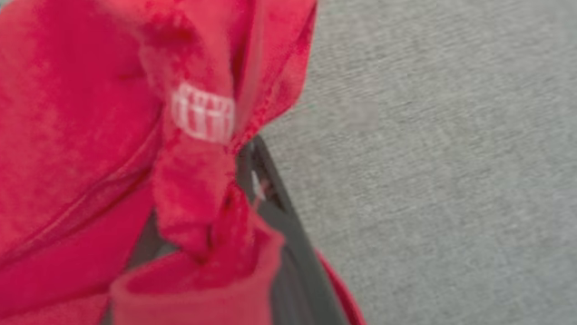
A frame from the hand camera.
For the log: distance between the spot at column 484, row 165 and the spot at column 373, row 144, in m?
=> ~0.036 metres
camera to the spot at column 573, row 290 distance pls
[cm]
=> ~16.0 centimetres
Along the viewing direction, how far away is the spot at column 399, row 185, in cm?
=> ~15.5 centimetres
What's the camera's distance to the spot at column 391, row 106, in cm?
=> ~15.8 centimetres
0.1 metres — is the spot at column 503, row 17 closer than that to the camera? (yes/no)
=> No
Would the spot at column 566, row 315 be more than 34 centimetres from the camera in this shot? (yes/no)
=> No
